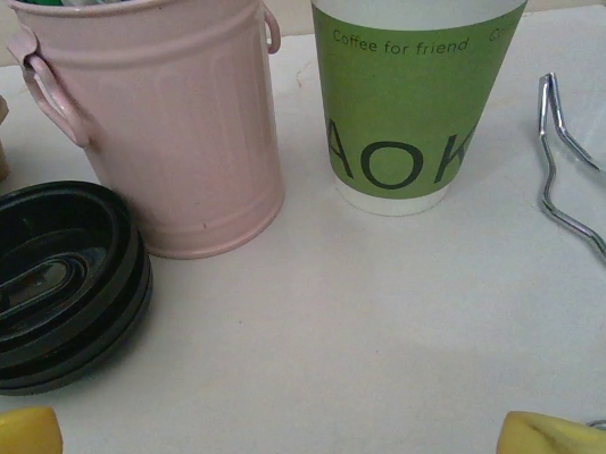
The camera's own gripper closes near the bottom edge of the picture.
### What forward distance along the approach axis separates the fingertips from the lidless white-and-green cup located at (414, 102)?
4.4 inches from the fingertips.

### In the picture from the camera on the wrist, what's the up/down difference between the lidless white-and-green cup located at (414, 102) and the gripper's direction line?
Roughly 2.1 inches up.

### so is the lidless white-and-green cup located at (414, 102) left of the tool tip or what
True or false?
false

